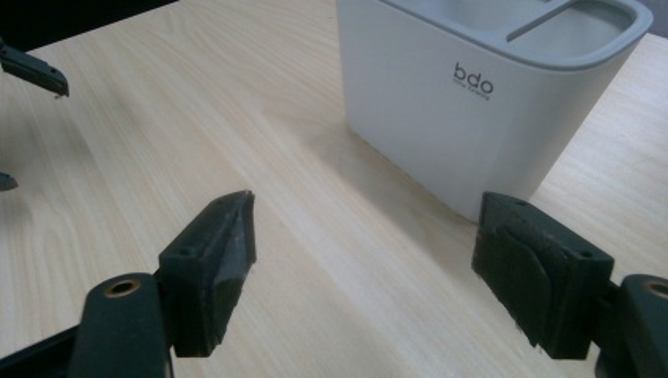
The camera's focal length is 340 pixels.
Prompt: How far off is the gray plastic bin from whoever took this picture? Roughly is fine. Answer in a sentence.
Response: Measured from the camera, the gray plastic bin is 0.16 m away.

